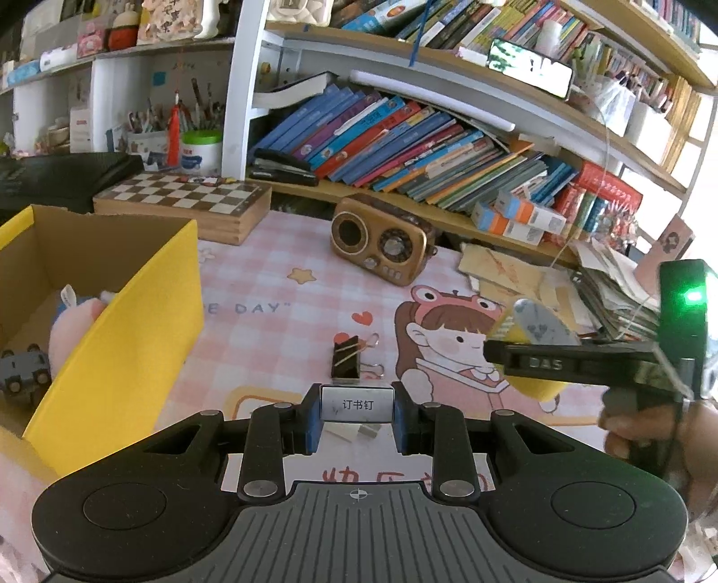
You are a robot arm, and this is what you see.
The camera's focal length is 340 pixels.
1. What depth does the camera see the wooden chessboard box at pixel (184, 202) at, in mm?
420 mm
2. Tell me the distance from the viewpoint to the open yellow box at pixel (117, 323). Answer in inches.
6.2 in
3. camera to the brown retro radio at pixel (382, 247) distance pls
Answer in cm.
42.2 cm
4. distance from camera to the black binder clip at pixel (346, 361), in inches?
12.3 in
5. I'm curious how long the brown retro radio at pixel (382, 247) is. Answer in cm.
13.6 cm
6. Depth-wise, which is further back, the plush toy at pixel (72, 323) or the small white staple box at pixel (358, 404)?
The plush toy
